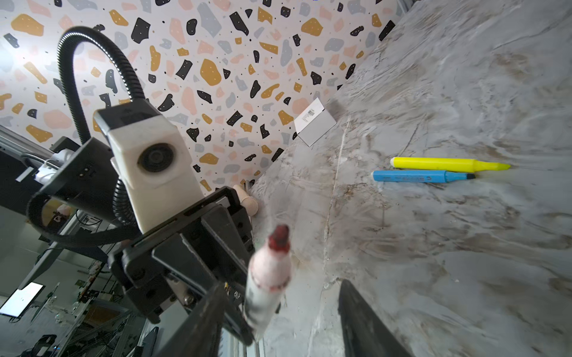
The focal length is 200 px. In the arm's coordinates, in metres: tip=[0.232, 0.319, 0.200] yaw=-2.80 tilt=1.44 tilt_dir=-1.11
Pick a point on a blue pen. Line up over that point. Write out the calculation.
Blue pen: at (417, 177)
Going straight down, the gripper lands at: (283, 291)
Error right in the picture ≈ 0.090 m
Error up in the picture ≈ 0.166 m
Picture right, in the arm's axes = (cos(yaw), sin(yaw)) = (cos(-2.80), sin(-2.80)) = (-0.942, -0.335)
Picture up, in the arm's axes = (-sin(yaw), cos(yaw)) = (0.335, -0.942)
Move = error right × picture right + error up × picture up = 0.090 × (-0.942, -0.335) + 0.166 × (0.335, -0.942) = (-0.029, -0.187) m
New position = tip + move = (0.232, 0.319) + (-0.029, -0.187) = (0.203, 0.132) m
Length of the move = √((-0.029)² + (-0.187)²) = 0.189 m
Already lined up (within 0.02 m)? 0.189 ≥ 0.02, so no
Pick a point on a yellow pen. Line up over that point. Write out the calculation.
Yellow pen: at (445, 163)
Going straight down, the gripper lands at: (283, 291)
Error right in the picture ≈ 0.123 m
Error up in the picture ≈ 0.163 m
Picture right, in the arm's axes = (cos(yaw), sin(yaw)) = (cos(-2.80), sin(-2.80)) = (-0.942, -0.335)
Picture up, in the arm's axes = (-sin(yaw), cos(yaw)) = (0.335, -0.942)
Move = error right × picture right + error up × picture up = 0.123 × (-0.942, -0.335) + 0.163 × (0.335, -0.942) = (-0.061, -0.195) m
New position = tip + move = (0.232, 0.319) + (-0.061, -0.195) = (0.171, 0.124) m
Length of the move = √((-0.061)² + (-0.195)²) = 0.204 m
Already lined up (within 0.02 m)? 0.204 ≥ 0.02, so no
